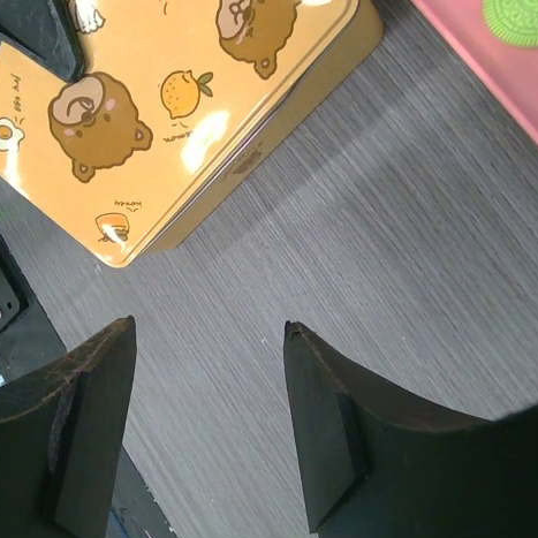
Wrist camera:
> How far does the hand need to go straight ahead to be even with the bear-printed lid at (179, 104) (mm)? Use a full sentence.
The remaining forward travel before the fingers are even with the bear-printed lid at (179, 104) is 112 millimetres.
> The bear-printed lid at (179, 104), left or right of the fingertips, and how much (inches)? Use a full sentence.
To be in line with the bear-printed lid at (179, 104), the fingertips should slide 0.6 inches to the left.
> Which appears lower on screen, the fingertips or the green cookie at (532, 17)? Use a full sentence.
The fingertips are lower in the photo.
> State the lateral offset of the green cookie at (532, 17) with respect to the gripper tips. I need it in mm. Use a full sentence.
The arm's lateral step to align the jaws with the green cookie at (532, 17) is 134 millimetres to the right.
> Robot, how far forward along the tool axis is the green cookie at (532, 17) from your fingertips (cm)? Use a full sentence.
Ignoring sideways offset, the green cookie at (532, 17) is ahead of the fingertips along the gripper's pointing direction by 11.9 centimetres.
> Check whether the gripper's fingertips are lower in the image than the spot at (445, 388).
No.
